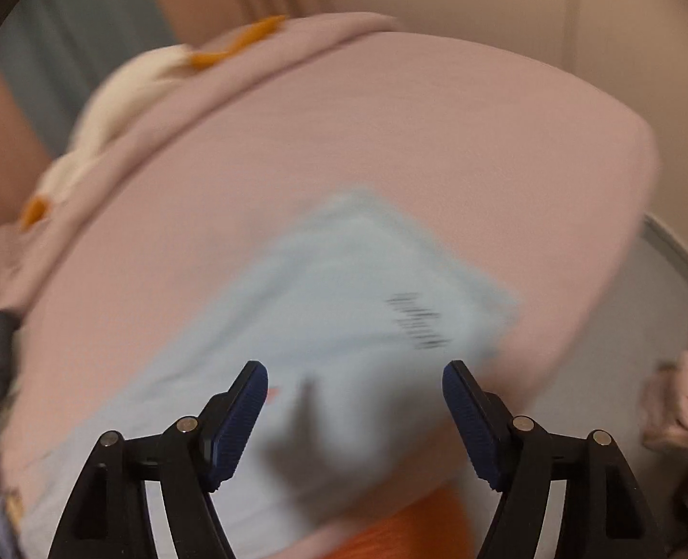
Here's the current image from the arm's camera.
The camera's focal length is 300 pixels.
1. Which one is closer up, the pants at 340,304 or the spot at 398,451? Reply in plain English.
Checking the pants at 340,304 against the spot at 398,451, the one with less depth is the spot at 398,451.
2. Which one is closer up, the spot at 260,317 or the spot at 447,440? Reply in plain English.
Checking the spot at 260,317 against the spot at 447,440, the one with less depth is the spot at 447,440.
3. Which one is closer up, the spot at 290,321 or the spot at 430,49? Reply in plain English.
Checking the spot at 290,321 against the spot at 430,49, the one with less depth is the spot at 290,321.
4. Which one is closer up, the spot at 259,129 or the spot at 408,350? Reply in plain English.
Checking the spot at 259,129 against the spot at 408,350, the one with less depth is the spot at 408,350.
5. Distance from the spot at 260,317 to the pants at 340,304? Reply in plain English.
The straight-line distance between the pants at 340,304 and the spot at 260,317 is 0.056 m.
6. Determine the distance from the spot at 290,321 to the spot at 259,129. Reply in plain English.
Straight-line distance, the spot at 290,321 to the spot at 259,129: 0.311 m.
